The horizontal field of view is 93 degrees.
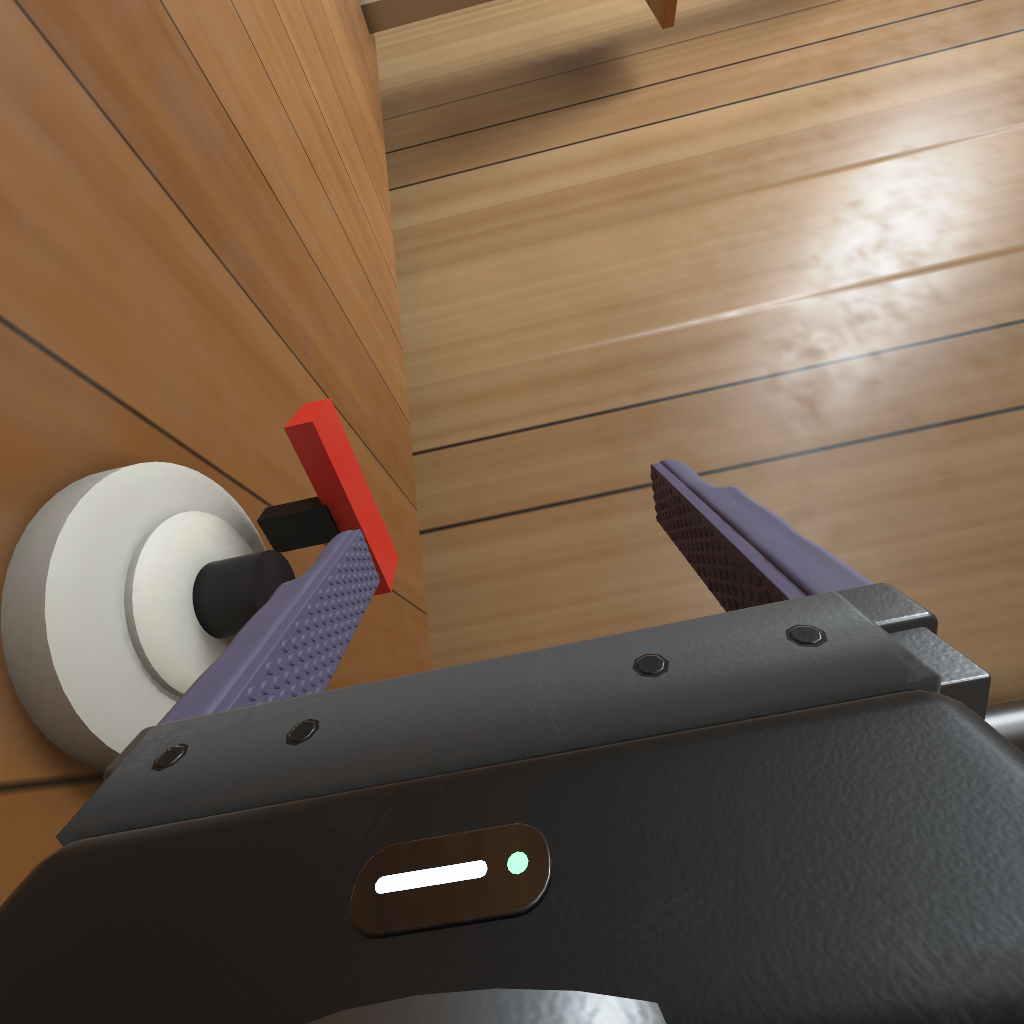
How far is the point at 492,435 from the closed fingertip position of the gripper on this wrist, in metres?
0.614

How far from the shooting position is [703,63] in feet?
3.640

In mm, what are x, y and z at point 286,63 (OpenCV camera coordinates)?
(-230, -458, 494)

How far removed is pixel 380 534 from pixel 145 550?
10.9 centimetres

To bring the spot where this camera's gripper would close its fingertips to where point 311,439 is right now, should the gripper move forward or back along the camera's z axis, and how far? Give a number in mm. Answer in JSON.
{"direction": "forward", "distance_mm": 26}

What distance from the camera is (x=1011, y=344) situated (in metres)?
0.722

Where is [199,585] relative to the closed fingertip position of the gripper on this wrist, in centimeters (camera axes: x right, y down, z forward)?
(-11.8, 2.3, -0.1)

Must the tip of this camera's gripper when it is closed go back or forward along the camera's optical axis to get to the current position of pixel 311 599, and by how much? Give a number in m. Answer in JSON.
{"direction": "back", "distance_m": 0.047}

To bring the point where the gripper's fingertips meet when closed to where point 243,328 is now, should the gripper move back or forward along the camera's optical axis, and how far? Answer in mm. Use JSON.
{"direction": "forward", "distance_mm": 121}

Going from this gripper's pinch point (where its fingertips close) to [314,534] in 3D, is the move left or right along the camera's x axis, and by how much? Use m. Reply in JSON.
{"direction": "left", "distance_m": 0.095}

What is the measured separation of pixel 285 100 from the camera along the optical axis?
46.9 cm

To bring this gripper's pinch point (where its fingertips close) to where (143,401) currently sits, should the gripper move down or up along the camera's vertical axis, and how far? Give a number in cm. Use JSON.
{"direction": "up", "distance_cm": 5.4}

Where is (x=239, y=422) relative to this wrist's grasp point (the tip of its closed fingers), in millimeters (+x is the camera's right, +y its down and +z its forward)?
(-157, -57, 96)

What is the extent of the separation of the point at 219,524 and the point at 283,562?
3.2 cm

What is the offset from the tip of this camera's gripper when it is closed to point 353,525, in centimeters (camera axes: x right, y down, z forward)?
(-7.6, 0.2, 5.1)

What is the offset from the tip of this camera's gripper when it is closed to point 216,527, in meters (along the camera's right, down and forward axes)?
(-0.124, 0.002, 0.019)

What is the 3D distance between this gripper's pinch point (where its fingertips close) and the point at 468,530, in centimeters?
54.2

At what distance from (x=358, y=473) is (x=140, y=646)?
0.385 feet

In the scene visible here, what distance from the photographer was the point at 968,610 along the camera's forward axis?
589 mm

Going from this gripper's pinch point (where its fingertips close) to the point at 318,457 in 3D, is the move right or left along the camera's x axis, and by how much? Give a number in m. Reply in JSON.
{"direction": "left", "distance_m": 0.085}
